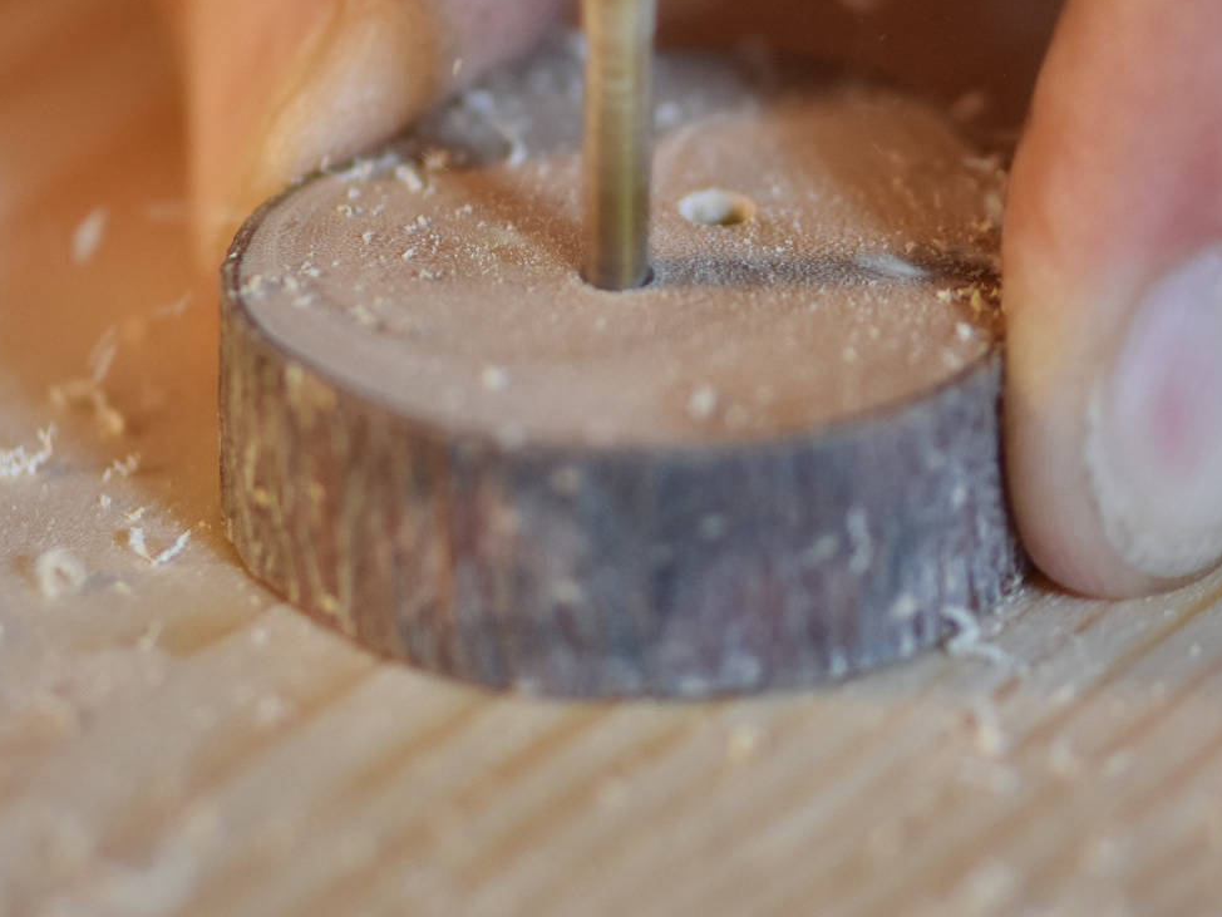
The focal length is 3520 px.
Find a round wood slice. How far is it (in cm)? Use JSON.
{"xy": [642, 403], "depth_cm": 12.9}
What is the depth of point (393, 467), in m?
0.128
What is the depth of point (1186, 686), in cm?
13.1
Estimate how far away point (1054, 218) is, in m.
0.136
